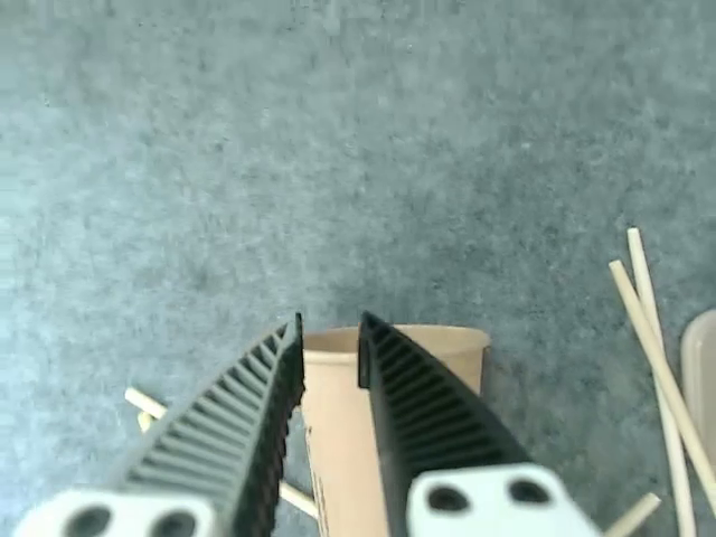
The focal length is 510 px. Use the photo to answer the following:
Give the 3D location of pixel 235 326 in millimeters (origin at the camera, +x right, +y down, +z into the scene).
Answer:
(-47, 25, 214)

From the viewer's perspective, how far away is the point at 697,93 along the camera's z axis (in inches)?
8.25

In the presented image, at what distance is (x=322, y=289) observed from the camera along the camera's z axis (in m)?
0.205

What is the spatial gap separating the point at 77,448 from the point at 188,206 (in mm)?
114

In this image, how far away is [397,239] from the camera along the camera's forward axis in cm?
20.2

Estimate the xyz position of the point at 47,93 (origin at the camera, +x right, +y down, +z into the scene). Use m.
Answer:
(-0.125, -0.072, 0.213)

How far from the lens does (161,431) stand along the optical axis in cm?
9.3

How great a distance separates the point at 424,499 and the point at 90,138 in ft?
0.664

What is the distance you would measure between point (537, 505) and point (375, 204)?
0.466 feet

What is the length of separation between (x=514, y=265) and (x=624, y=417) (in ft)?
0.239

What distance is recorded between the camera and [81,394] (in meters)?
0.220

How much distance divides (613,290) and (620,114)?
0.236 feet

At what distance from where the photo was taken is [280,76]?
0.205 meters

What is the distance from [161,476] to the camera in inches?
3.24

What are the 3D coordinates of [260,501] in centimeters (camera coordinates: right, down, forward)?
(-1.5, 4.0, 8.8)

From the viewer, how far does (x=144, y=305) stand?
0.720ft

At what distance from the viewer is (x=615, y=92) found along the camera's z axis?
0.210 meters

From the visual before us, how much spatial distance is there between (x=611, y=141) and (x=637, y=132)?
1.1 cm
